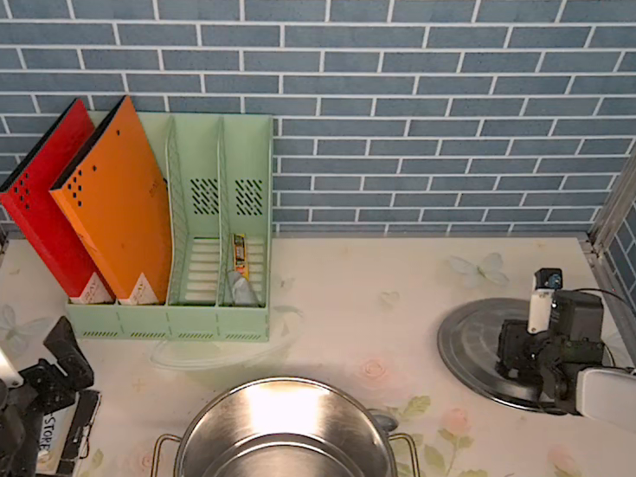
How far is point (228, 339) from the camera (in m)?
1.061
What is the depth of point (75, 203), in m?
0.879
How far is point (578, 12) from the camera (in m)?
0.930
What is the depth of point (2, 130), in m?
1.080
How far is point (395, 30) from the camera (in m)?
0.945
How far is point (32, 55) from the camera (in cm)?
97.7
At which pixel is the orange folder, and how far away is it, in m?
(116, 189), 0.917 m
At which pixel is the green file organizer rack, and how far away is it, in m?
(220, 254), 1.161 m
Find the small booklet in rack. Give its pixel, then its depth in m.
(243, 293), 1.119 m
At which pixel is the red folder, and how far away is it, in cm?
(28, 203), 88.8 cm
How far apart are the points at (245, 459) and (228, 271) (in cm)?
36.6
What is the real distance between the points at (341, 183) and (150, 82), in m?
0.380
